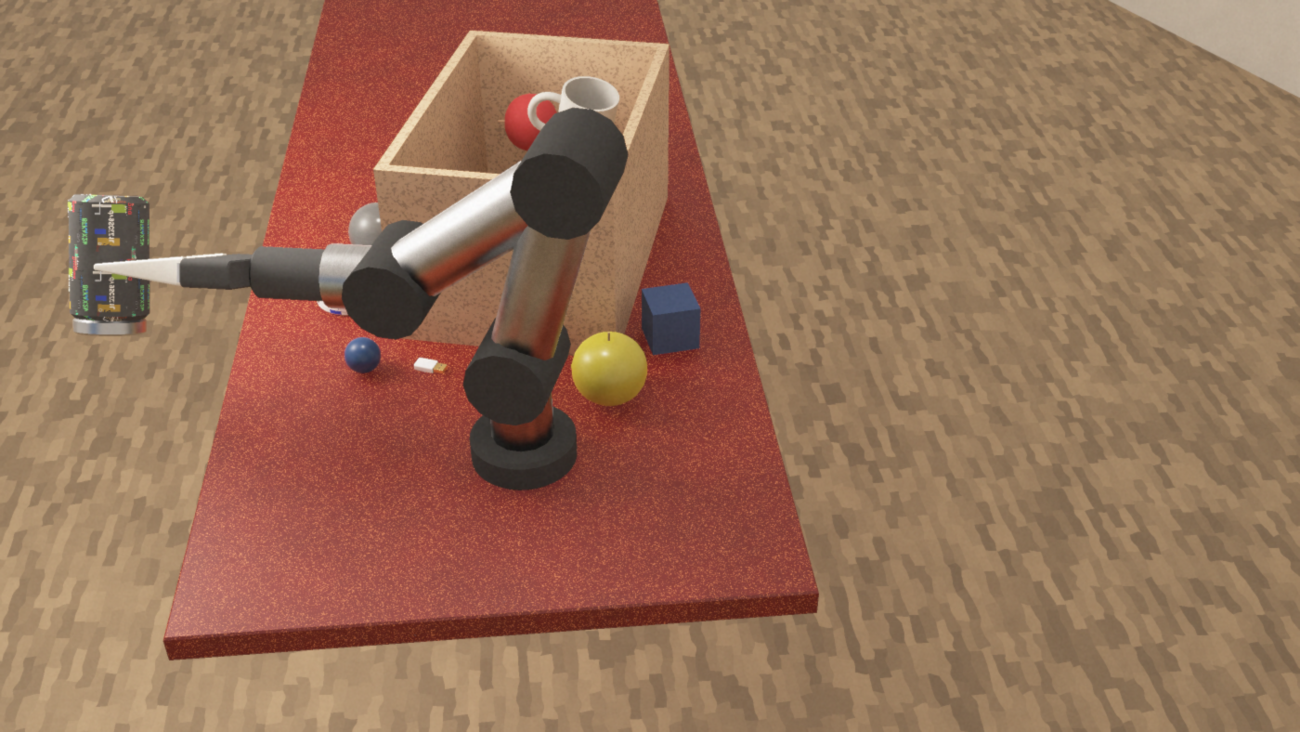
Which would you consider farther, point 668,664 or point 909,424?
point 909,424

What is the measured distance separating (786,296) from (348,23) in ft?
3.975

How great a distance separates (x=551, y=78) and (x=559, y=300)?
0.593m

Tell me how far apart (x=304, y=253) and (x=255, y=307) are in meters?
0.325

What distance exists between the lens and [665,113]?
68.17 inches

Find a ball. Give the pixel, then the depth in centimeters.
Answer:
(362, 355), 148.7 centimeters

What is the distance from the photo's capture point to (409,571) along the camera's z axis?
1264mm

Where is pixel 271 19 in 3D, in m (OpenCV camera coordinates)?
(-1.233, -1.127, 4.394)

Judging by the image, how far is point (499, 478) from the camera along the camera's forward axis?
1.347m

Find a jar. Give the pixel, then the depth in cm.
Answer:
(105, 242), 132.7 cm

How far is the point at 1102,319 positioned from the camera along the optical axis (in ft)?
9.902

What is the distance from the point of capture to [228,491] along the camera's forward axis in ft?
4.442

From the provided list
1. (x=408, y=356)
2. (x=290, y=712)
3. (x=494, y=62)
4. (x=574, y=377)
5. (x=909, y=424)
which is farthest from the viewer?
(x=909, y=424)

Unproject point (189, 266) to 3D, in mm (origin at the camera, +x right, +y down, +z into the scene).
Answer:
(-438, -95, 1283)

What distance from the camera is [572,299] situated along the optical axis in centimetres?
149.4

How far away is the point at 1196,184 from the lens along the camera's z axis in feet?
11.535

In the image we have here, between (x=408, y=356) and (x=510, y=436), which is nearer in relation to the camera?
(x=510, y=436)

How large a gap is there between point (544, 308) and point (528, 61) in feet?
1.978

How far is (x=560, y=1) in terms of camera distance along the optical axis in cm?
240.0
